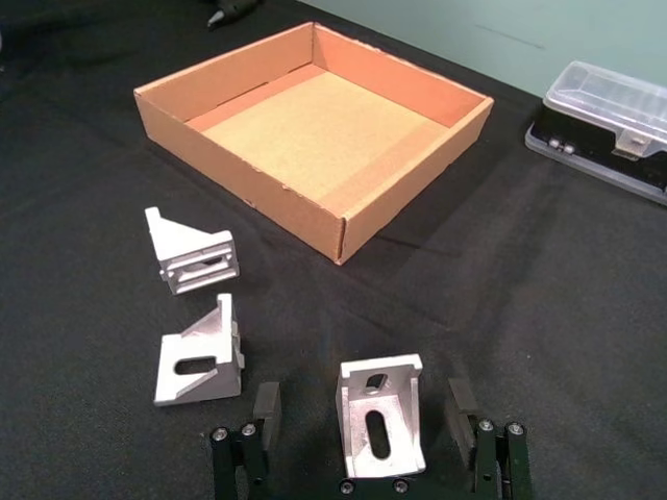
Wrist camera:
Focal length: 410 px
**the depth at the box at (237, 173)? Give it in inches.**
10.8 inches

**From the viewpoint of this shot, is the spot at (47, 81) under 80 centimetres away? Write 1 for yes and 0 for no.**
1

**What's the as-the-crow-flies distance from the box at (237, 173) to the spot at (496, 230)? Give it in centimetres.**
18.7 centimetres

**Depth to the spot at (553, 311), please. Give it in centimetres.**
25.4 centimetres

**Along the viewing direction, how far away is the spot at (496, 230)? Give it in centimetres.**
29.6 centimetres

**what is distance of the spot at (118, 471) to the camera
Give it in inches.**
7.0 inches

